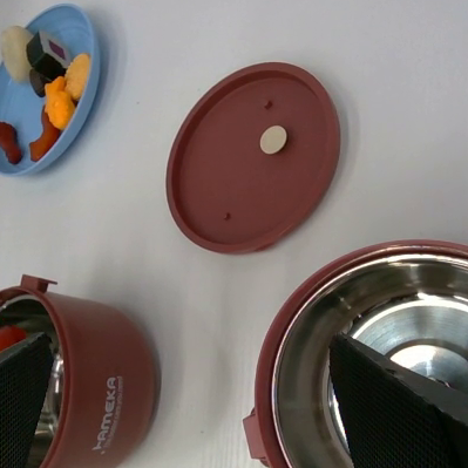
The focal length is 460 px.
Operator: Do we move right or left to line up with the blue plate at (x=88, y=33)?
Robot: left
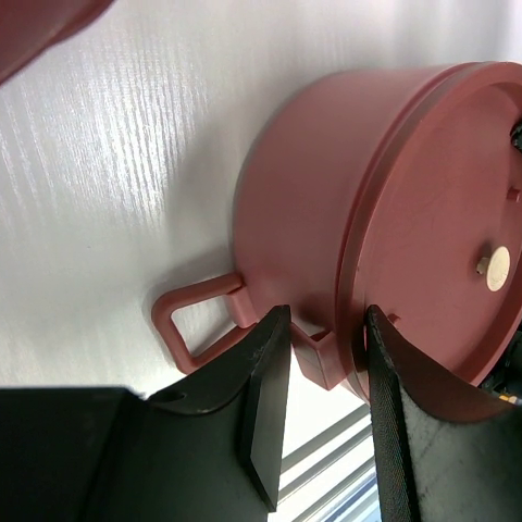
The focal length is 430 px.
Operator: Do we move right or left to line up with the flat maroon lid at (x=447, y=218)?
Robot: right
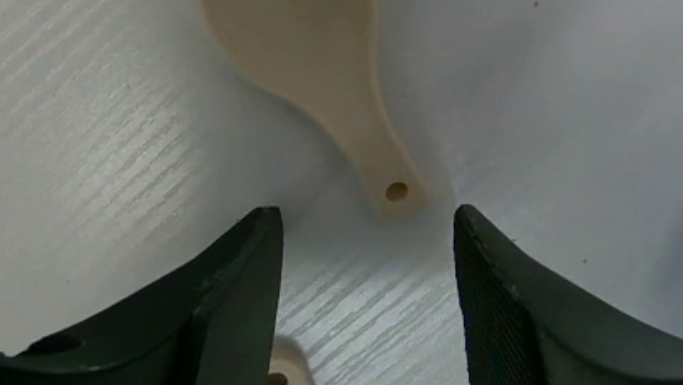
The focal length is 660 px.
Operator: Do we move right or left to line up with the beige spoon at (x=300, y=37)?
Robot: left
